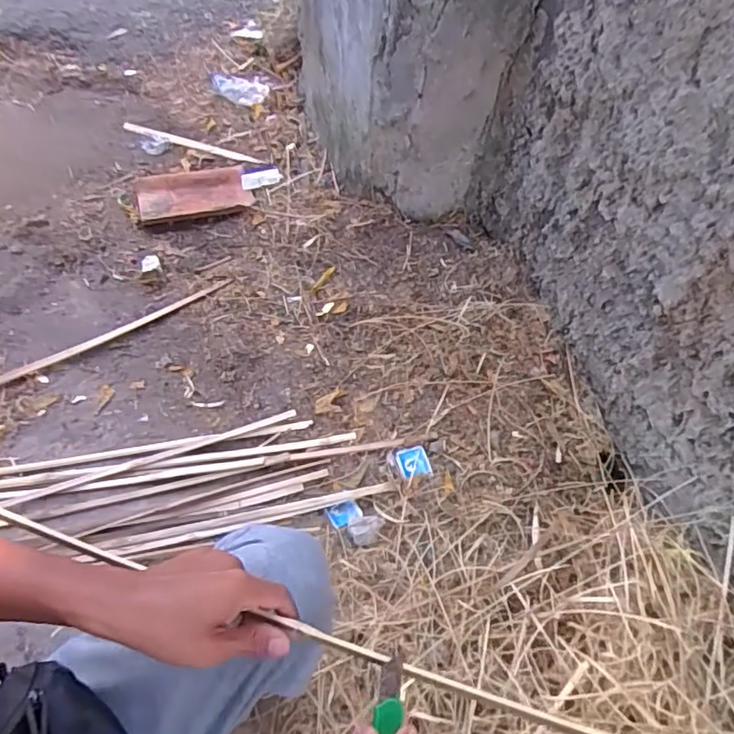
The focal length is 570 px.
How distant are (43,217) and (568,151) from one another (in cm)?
125.6

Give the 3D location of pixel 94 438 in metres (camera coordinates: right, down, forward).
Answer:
(-0.524, 0.138, 1.104)

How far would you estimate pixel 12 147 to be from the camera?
1.666 meters

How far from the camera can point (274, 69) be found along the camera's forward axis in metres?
1.895

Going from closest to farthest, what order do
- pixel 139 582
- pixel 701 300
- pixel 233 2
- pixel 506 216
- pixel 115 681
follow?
pixel 139 582 → pixel 115 681 → pixel 701 300 → pixel 506 216 → pixel 233 2

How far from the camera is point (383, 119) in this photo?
1.324m

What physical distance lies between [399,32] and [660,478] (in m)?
1.029

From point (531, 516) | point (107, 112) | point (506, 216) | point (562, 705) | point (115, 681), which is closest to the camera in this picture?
point (115, 681)

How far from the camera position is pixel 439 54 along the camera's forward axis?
1.155 metres

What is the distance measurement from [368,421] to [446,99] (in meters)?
0.721

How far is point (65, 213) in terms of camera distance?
147.9 cm

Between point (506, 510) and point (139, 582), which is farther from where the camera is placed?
point (506, 510)

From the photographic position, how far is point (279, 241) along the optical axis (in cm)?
144.8

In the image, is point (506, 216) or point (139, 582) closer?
point (139, 582)

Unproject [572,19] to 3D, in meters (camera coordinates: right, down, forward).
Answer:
(0.381, -0.644, 1.063)

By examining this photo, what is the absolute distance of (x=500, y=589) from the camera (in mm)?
930

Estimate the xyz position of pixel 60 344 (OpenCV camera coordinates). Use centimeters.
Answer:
(-66.3, -5.0, 123.8)

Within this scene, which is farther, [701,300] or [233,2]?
[233,2]

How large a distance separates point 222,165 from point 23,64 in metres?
0.860

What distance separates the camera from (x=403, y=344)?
126.4 cm

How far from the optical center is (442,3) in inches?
43.31

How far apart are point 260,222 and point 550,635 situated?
1.132m

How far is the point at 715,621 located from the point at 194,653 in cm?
87.6
